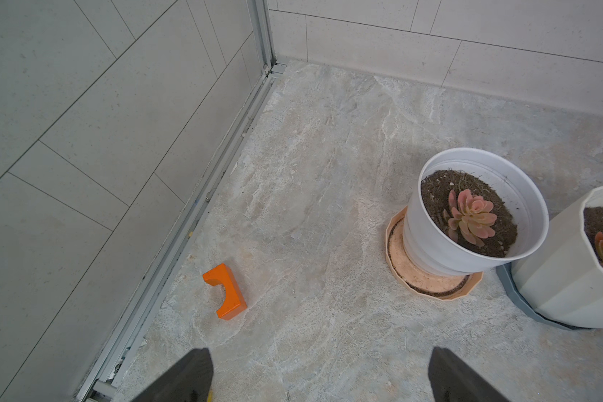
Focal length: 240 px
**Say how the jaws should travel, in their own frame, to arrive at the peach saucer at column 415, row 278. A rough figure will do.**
Go 0.13 meters to the right, 0.13 meters down and 0.20 meters forward.

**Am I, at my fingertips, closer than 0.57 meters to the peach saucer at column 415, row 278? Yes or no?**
Yes.

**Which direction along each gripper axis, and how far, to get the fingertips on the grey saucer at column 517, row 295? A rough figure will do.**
The TCP reaches the grey saucer at column 517, row 295 after a tool-frame translation of 0.25 meters to the right, 0.14 meters down and 0.17 meters forward.

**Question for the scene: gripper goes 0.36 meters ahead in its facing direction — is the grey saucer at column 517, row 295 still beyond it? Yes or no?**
No.

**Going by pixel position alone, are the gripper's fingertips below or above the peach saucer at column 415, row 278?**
In the 2D image, the gripper's fingertips are below the peach saucer at column 415, row 278.

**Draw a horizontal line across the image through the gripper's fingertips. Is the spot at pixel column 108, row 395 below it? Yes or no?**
Yes.

